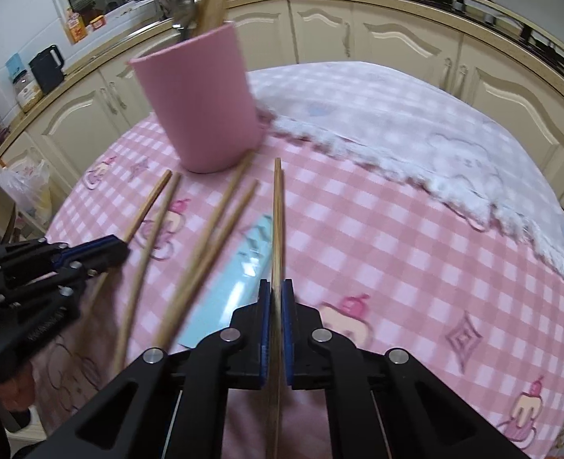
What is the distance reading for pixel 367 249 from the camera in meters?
0.141

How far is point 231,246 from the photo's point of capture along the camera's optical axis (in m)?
0.155

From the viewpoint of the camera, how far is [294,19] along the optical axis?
81.8cm

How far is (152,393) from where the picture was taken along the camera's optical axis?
50 mm

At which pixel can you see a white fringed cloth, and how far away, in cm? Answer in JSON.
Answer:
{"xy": [414, 138], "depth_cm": 18.3}

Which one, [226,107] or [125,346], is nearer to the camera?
[125,346]

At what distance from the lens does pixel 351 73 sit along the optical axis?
0.259m

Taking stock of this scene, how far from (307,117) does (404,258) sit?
5.95 inches

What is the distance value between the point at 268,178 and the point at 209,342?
5.20 inches

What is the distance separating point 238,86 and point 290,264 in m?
0.126

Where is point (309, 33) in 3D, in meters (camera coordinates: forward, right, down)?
(0.809, 0.123, -0.834)

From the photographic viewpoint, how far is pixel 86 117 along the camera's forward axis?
705mm

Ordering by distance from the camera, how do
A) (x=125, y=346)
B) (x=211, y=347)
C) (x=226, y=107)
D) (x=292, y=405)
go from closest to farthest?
(x=211, y=347)
(x=292, y=405)
(x=125, y=346)
(x=226, y=107)

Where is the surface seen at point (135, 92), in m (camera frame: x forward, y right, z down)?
(0.765, -0.594, -0.557)

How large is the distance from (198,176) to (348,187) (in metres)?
0.120

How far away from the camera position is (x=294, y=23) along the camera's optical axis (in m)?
0.837

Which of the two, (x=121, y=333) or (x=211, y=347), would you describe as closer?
(x=211, y=347)

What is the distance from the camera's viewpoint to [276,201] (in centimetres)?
16.4
